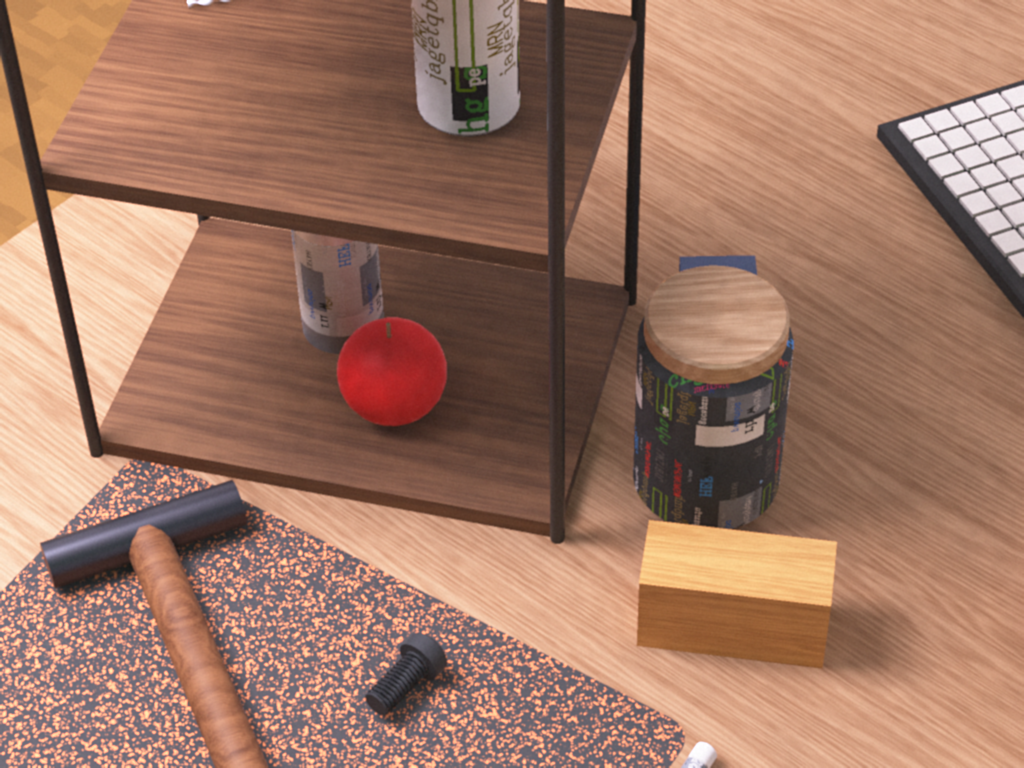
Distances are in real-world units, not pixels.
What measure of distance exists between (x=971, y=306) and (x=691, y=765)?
382 mm

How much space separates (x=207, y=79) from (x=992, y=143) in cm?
53.1

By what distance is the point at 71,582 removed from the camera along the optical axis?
1286 millimetres

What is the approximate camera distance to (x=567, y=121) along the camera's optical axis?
1.217 metres

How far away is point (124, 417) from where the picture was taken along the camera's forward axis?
136.1cm

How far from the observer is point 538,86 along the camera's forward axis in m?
1.237

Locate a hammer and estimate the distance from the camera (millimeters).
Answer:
[172,602], 1253 millimeters

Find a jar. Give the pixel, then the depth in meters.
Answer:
(711, 397), 1.224 meters

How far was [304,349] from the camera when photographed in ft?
4.578

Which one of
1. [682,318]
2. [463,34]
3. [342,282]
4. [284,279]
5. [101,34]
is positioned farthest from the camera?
[101,34]

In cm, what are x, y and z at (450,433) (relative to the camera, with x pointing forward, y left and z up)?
(134.9, 3.5, -2.8)

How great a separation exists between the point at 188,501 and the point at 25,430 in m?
0.133

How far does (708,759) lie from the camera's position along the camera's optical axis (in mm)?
1200

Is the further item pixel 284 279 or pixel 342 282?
pixel 284 279

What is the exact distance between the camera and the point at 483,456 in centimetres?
133.7

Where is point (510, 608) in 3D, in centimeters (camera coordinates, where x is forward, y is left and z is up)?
(127.9, 0.1, -12.1)

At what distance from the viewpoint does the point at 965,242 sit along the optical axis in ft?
4.781

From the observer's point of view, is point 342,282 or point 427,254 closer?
point 342,282

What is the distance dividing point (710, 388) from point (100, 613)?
352 millimetres
